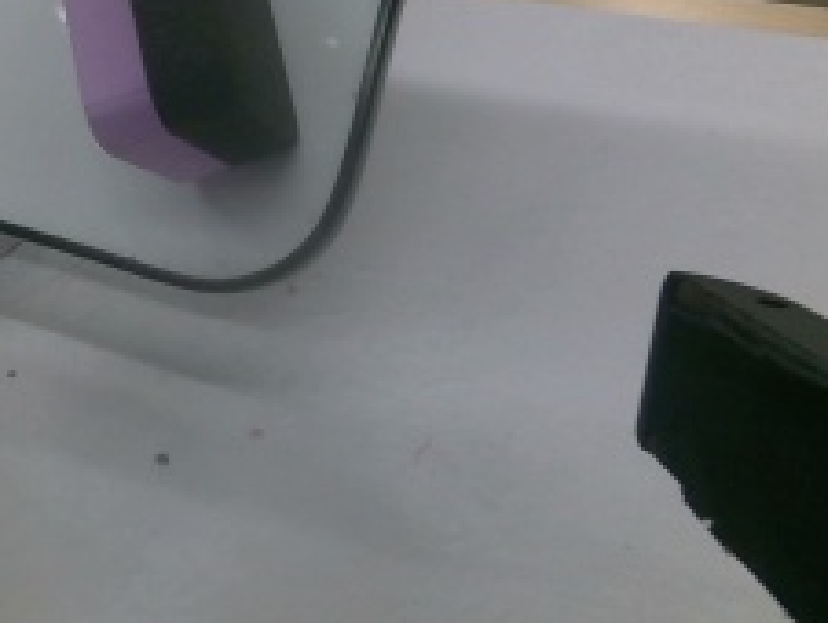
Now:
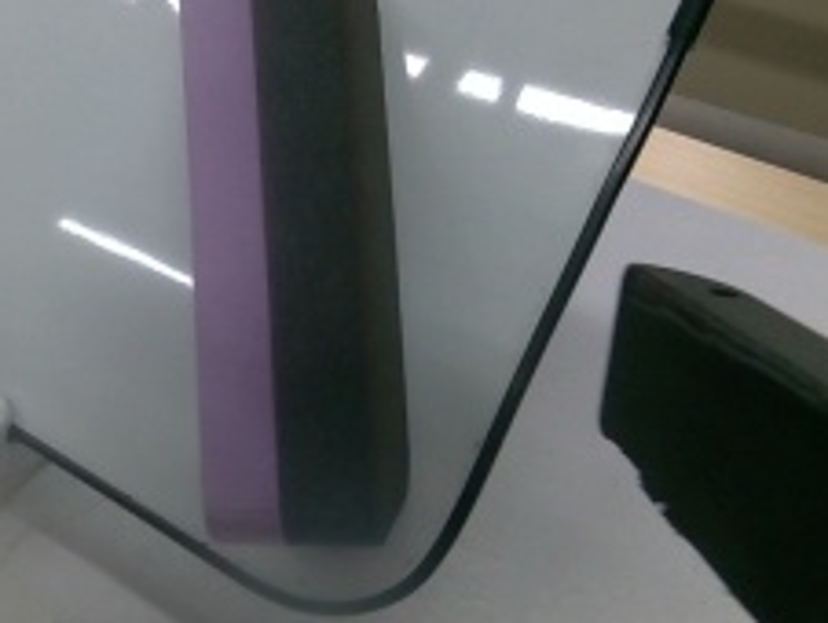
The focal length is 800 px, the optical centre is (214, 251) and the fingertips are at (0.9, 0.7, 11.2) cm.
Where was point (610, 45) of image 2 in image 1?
out of view
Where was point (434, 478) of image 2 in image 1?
[320, 119]
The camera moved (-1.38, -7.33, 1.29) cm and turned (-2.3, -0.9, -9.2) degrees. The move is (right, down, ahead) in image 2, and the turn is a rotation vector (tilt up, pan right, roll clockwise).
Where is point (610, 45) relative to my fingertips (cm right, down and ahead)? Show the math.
Match in image 1: out of view, so can't triangulate
Depth by eye: about 15.5 cm
Right of the camera = (x - centre x) * depth / focal length = (610 - 214) * 15.5 / 800 = 7.7 cm
Down from the camera = (y - centre y) * depth / focal length = (45 - 251) * 15.5 / 800 = -4.0 cm
Offset = (right, down, depth) - fingertips = (7.7, -4.0, 15.5) - (0.9, 0.7, 11.2) = (6.8, -4.7, 4.3) cm
Between the fingers? no
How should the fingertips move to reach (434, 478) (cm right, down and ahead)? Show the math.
Match in image 1: (320, 119)
Lens distortion: small
Corrected for the turn = (320, 119) rotated by (2.3, 0.9, 9.2) degrees = (356, 105)
Shift in y = 105 - 478 = -373 px
Pixels from centre = 105 - 251 = -146 px
Depth = (focal length * move down - pixels from centre * move ahead) / shift = (800 * (-7.33) - (-146) * 1.29) / (-373) = (-5864 - (-188.34)) / (-373) = -5675.66 / (-373) = 15.2 cm
Right of the camera = (x - centre x) * depth / focal length = (434 - 214) * 15.2 / 800 = 4.2 cm
Down from the camera = (y - centre y) * depth / focal length = (478 - 251) * 15.2 / 800 = 4.3 cm
Offset = (right, down, depth) - fingertips = (4.2, 4.3, 15.2) - (0.9, 0.7, 11.2) = (3.3, 3.6, 4.0) cm
Between the fingers? no
